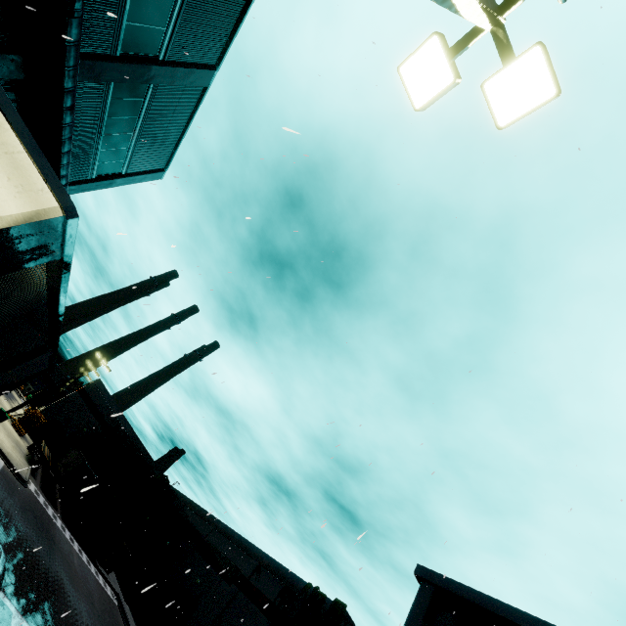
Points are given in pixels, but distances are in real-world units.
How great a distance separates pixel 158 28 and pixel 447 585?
3236 cm

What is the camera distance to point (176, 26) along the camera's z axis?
35.6 feet

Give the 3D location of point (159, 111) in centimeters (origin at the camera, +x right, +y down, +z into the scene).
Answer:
(-708, -930, 1448)

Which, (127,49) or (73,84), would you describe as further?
(127,49)

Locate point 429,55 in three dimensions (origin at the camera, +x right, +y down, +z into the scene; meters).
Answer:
(1.63, -3.59, 4.36)

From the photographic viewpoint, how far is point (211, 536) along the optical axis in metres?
37.0

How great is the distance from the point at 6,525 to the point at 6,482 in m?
7.05

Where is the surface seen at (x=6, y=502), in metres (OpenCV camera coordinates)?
(-19.20, 11.85, 19.59)

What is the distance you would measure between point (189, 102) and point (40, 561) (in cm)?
2694

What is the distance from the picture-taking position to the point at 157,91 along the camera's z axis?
13.2 metres

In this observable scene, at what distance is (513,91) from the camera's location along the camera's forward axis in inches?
157

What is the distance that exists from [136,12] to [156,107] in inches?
175

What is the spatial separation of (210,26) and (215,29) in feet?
0.86

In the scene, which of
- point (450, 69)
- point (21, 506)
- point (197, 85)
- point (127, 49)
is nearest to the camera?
point (450, 69)

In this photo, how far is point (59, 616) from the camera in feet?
52.3

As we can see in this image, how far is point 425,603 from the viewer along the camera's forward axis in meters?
20.3

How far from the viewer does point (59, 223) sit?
2.23 m

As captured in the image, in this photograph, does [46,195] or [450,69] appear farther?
[450,69]

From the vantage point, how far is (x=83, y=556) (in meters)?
29.9

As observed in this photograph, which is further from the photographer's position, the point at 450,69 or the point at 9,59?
the point at 9,59

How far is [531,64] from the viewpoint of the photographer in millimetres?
3775

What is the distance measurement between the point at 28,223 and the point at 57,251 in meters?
0.70

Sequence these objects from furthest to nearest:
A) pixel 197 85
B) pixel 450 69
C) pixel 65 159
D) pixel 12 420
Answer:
pixel 12 420, pixel 197 85, pixel 65 159, pixel 450 69
